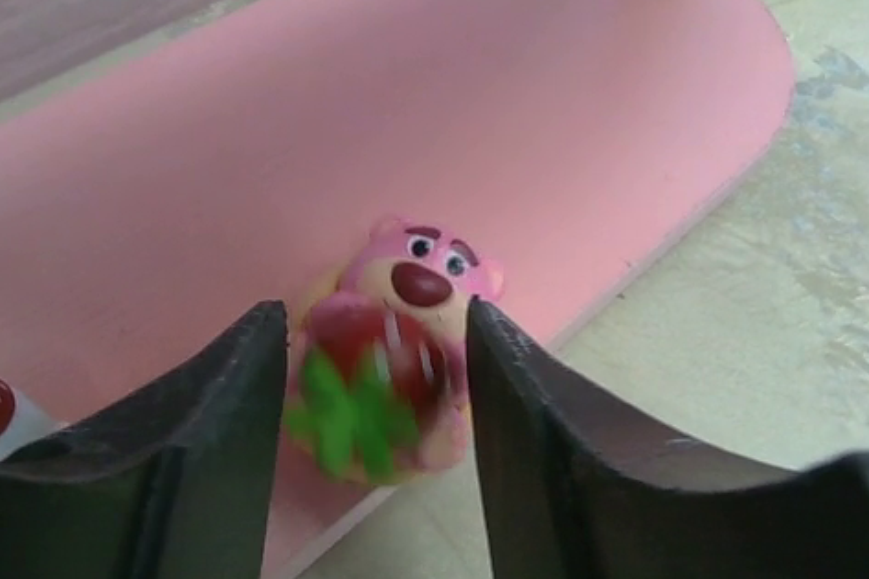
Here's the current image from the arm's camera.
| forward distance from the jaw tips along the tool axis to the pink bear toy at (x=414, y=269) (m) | 0.016 |
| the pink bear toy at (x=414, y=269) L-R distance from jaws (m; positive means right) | +0.009 |
